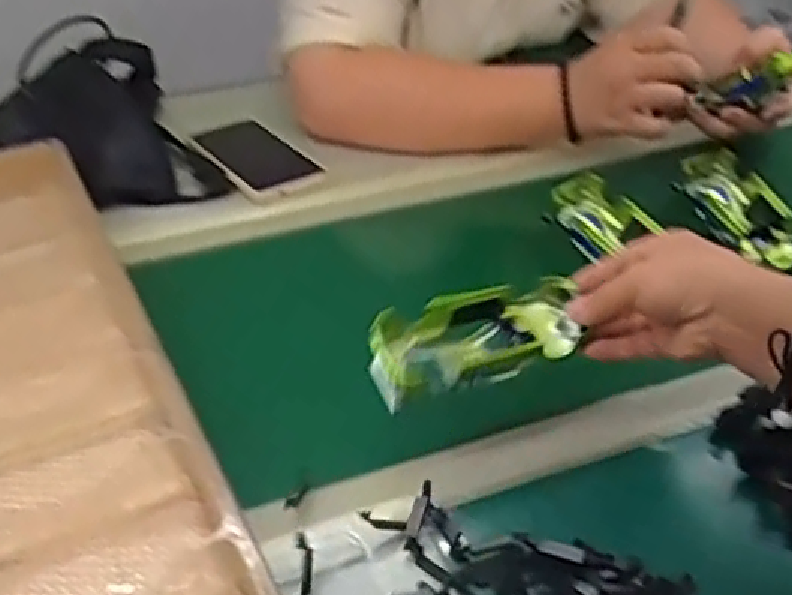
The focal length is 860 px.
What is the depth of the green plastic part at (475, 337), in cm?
52.4
